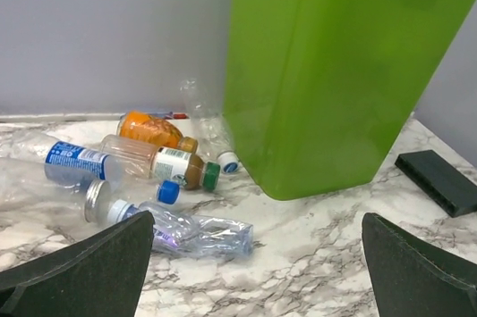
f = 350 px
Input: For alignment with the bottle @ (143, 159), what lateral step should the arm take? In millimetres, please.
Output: left 176 mm
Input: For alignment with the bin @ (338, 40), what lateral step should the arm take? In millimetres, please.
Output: right 80 mm
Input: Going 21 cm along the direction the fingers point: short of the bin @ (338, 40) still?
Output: yep
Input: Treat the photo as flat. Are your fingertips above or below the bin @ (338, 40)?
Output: below
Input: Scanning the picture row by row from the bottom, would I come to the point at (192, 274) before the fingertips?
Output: yep
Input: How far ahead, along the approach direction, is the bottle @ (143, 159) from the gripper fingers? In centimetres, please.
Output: approximately 25.6 cm
